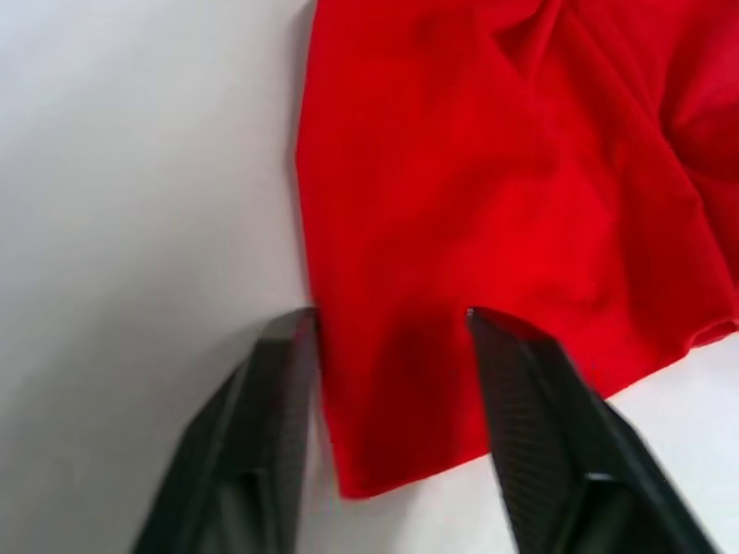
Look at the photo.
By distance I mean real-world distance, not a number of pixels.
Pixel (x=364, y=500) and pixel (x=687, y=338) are 9.0 cm apart.
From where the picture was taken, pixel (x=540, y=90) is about 13.1 cm away.
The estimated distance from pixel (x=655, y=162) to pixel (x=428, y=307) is 8.3 cm.
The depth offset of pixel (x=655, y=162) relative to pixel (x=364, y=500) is 3.4 cm.
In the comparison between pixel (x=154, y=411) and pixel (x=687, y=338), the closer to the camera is pixel (x=154, y=411).
